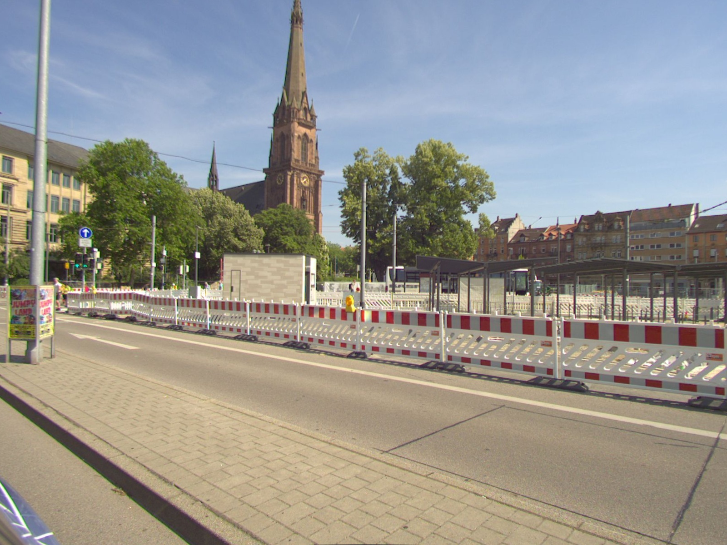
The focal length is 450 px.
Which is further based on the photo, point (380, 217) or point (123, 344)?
point (380, 217)

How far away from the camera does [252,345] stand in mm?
11691

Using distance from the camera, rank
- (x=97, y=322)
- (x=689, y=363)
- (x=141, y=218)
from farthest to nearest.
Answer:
(x=141, y=218)
(x=97, y=322)
(x=689, y=363)

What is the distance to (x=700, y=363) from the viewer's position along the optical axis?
33.1 feet

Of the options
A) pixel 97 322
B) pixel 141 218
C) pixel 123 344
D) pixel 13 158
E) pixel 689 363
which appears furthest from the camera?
pixel 13 158

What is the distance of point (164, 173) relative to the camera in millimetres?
62737

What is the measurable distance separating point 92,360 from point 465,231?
5491 centimetres

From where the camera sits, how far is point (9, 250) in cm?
5310

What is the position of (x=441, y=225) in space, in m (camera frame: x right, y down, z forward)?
(9.91, -5.88, 57.50)

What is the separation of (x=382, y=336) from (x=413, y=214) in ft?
176

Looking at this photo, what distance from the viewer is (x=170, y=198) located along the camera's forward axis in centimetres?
5979

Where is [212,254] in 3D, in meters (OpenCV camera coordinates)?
(-22.76, -2.73, 68.63)

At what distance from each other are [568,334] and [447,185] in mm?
54596

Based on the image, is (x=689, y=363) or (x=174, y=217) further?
(x=174, y=217)

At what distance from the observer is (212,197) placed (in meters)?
71.8

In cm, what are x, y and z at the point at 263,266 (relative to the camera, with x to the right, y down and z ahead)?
(-444, -25, 2027)

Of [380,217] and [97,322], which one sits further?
[380,217]

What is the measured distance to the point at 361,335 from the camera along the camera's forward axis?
14.1 m

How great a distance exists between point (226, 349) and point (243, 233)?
207ft

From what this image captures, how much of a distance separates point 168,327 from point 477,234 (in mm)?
50406

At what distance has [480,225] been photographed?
205ft

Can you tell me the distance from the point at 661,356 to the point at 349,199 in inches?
2033

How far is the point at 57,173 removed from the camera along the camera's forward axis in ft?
233
